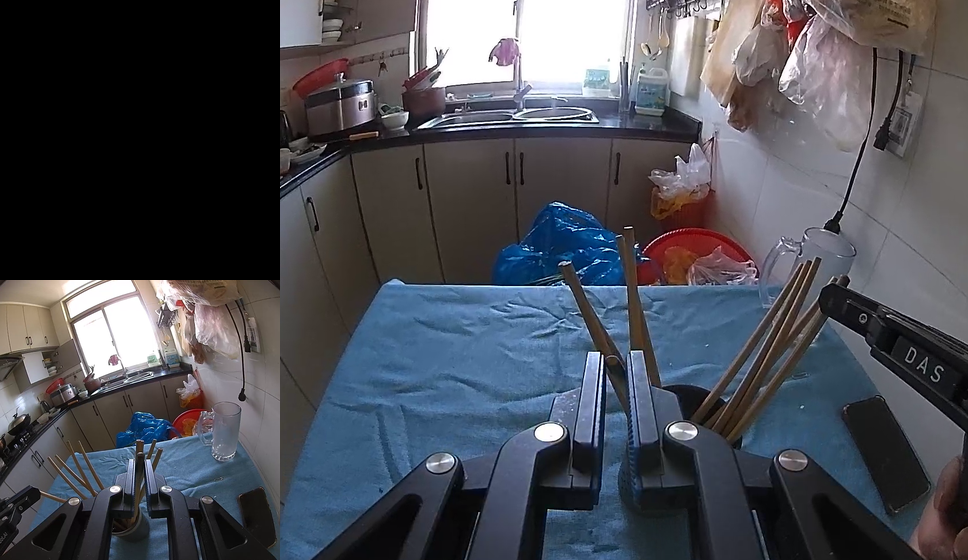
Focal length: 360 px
Question: camera-to-red basin at pixel (694, 247) minus camera-to-cup at pixel (696, 396)?
Answer: 27.3 inches

Question: The blue bag at pixel (562, 247) vs the spot at (465, 60): is the first one nearer the camera? (Y/N)
Answer: Y

Question: Is the spot at (394, 323) nearer the camera than the spot at (442, 25), or is it the reverse?
Answer: the spot at (394, 323)

Question: For this image, determine the depth of the spot at (423, 412).
Answer: 12.2 inches

